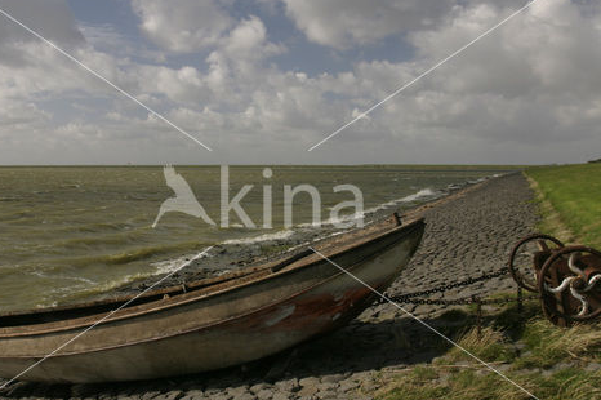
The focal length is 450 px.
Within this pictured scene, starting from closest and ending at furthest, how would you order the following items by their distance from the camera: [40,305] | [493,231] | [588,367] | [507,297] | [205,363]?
1. [588,367]
2. [205,363]
3. [507,297]
4. [40,305]
5. [493,231]

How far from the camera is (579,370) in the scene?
19.9ft

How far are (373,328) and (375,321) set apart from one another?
0.41 metres

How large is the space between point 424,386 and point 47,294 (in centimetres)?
1390

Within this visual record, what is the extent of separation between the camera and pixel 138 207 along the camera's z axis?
43633 mm

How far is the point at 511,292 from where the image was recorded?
9925 millimetres

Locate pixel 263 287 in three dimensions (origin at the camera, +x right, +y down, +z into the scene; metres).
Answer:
(-0.59, 1.38, 7.13)

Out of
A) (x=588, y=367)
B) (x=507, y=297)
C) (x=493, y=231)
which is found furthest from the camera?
(x=493, y=231)

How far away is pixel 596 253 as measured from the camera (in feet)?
23.3

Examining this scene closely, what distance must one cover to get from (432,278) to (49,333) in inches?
403

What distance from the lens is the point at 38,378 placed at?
8.01 metres

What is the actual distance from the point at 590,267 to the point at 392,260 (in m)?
2.85

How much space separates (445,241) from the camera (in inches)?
803

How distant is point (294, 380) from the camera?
23.1 feet

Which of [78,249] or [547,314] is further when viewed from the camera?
[78,249]

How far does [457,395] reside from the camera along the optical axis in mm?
5739

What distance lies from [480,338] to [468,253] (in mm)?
10535

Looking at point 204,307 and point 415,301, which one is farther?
point 415,301

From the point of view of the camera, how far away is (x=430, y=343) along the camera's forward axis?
7.73 m

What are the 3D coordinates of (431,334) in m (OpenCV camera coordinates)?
(2.26, 2.36, 8.13)

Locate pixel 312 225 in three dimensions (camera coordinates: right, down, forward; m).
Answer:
(0.81, 1.81, 32.30)

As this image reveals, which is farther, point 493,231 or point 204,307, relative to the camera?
point 493,231

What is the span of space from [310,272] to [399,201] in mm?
44382
